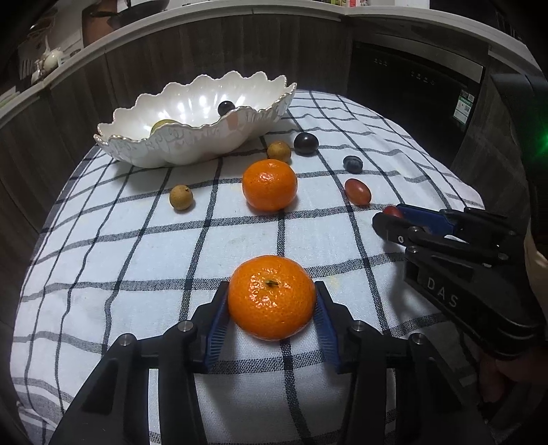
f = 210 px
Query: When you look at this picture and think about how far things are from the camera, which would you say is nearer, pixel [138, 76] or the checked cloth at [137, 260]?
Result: In this photo, of pixel [138, 76] and the checked cloth at [137, 260], the one closer to the camera is the checked cloth at [137, 260].
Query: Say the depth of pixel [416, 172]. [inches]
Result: The range from the camera to pixel [416, 172] is 7.6 in.
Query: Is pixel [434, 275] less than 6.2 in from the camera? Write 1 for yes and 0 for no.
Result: 1
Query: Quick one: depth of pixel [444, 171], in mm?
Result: The estimated depth of pixel [444, 171] from the camera is 206 mm.
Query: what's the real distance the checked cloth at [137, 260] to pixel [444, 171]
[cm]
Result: Measured in 3D, the distance from the checked cloth at [137, 260] to pixel [444, 171] is 36.5 cm.
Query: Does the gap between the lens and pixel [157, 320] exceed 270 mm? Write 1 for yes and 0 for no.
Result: 0
